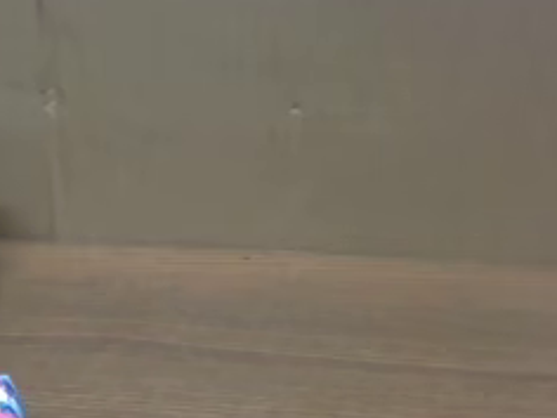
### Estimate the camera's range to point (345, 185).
62.9 centimetres

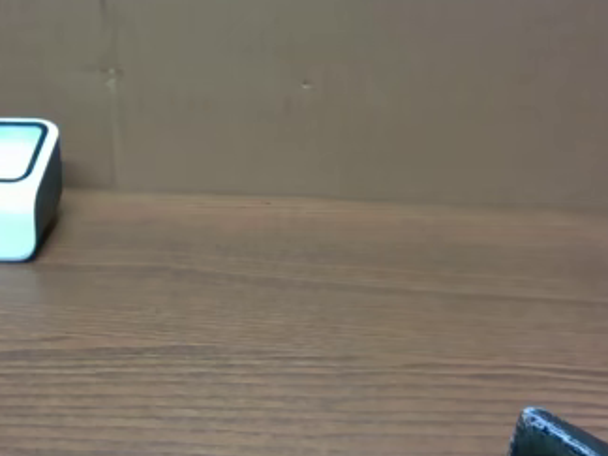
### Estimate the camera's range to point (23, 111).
59.7 centimetres

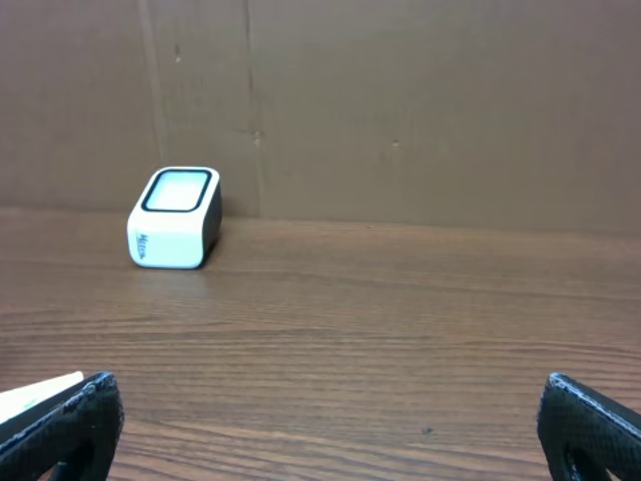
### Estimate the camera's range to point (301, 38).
55.1 centimetres

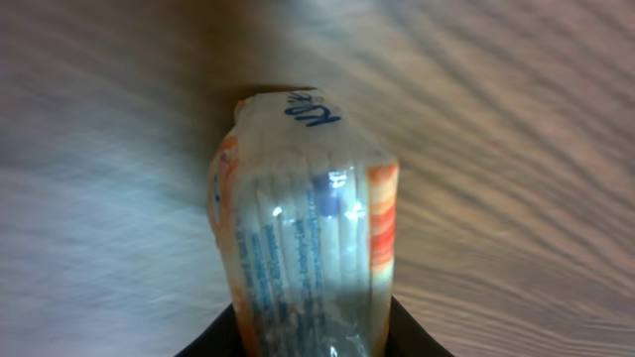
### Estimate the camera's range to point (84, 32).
7.1 centimetres

